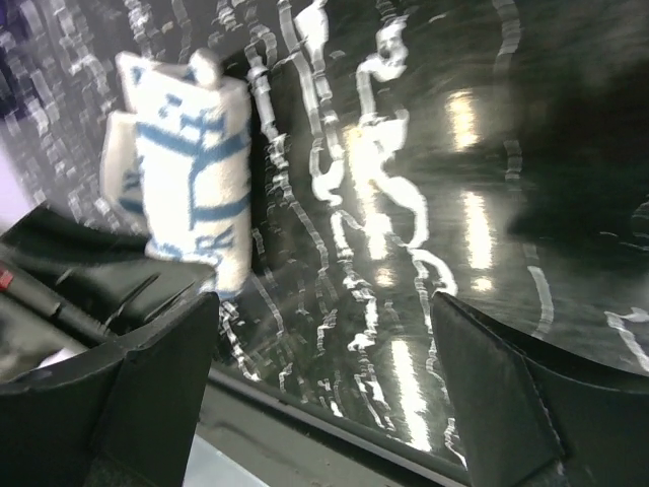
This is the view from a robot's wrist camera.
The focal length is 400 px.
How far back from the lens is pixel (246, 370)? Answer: 14.7 inches.
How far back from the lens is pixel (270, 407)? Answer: 15.1 inches.
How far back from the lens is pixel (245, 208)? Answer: 9.6 inches.
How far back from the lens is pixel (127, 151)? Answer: 10.7 inches.
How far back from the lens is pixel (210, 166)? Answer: 8.5 inches.
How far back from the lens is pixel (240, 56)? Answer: 8.6 inches.
